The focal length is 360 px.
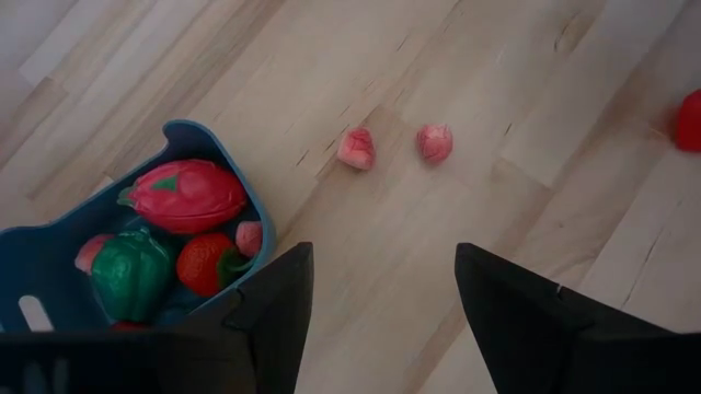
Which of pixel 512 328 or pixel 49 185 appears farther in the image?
pixel 49 185

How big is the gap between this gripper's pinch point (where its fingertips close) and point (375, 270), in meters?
0.140

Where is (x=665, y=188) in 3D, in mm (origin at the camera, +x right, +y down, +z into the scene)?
(217, -8, 244)

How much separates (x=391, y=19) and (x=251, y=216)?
0.183 metres

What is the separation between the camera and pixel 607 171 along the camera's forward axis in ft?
0.812

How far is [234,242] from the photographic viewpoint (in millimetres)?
234

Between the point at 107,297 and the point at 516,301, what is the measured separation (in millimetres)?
232

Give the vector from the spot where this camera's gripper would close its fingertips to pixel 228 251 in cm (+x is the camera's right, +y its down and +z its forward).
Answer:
(-8.9, 1.3, 11.4)

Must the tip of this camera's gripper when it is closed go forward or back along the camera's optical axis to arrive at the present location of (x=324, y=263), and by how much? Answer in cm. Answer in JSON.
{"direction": "forward", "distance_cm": 13.9}

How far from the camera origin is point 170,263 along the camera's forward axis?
0.231 meters

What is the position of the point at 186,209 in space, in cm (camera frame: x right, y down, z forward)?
(-9.9, 0.6, 20.9)

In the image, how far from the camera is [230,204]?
0.224m

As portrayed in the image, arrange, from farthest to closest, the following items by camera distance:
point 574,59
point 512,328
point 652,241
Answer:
point 574,59
point 652,241
point 512,328

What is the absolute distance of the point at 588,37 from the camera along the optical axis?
10.32 inches

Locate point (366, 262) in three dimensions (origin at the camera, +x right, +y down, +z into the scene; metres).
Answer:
(0.009, 0.043, 0.247)

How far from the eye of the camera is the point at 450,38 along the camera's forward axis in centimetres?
26.7

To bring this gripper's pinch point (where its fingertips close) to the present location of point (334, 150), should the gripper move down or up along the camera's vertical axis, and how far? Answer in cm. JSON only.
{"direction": "up", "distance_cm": 5.5}

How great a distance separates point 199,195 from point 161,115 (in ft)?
0.330

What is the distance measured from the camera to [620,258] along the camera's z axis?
0.239m

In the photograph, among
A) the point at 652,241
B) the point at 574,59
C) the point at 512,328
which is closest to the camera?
the point at 512,328

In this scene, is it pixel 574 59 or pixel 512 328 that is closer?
pixel 512 328

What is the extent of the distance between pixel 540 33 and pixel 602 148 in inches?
3.82

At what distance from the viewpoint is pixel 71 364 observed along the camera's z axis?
36 mm

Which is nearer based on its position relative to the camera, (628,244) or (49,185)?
(628,244)

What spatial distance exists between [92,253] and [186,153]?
95 mm

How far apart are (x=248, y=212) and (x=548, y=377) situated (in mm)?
211

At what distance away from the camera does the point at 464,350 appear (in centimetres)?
23.6
